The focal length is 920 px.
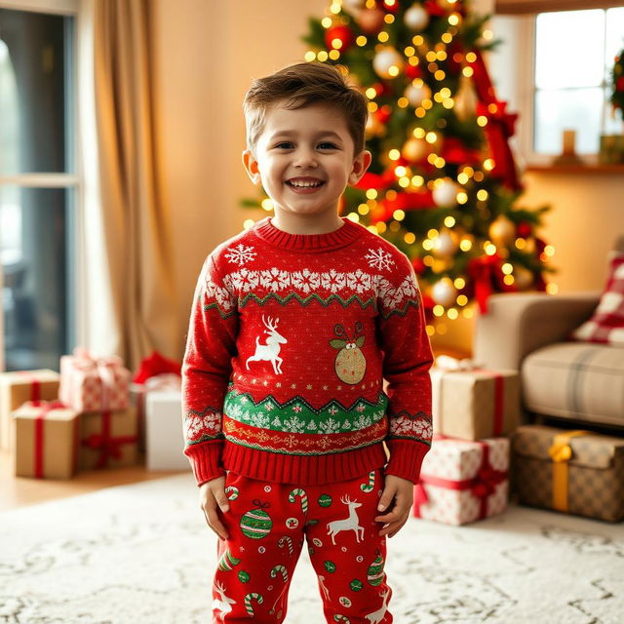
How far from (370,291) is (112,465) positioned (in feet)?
6.77

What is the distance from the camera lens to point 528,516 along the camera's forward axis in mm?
2602

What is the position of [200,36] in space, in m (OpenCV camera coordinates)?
(-0.49, -1.22, 4.06)

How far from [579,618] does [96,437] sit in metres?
1.76

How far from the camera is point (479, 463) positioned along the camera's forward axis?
8.34 feet

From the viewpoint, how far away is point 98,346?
3877 millimetres

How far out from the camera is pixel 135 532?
7.97 ft

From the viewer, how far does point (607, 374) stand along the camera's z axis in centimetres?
267

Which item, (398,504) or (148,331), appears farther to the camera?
(148,331)

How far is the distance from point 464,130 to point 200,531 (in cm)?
198

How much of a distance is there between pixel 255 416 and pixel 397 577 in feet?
3.24

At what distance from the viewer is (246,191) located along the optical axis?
4.18 m

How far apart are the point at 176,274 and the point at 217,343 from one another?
2815 mm

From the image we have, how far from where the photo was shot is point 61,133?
153 inches

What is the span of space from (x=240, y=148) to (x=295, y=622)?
2.69 m

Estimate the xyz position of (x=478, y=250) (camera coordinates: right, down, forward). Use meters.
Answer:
(0.65, -0.24, 3.57)

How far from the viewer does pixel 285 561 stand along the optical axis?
4.29ft

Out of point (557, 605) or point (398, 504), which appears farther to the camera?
point (557, 605)

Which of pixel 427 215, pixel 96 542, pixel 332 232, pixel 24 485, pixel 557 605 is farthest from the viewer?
pixel 427 215

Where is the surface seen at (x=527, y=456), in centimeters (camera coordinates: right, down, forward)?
(63, 42, 269)

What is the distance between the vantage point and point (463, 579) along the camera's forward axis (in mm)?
2107

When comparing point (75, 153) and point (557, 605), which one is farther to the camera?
point (75, 153)

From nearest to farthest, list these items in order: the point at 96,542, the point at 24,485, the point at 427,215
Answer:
the point at 96,542
the point at 24,485
the point at 427,215
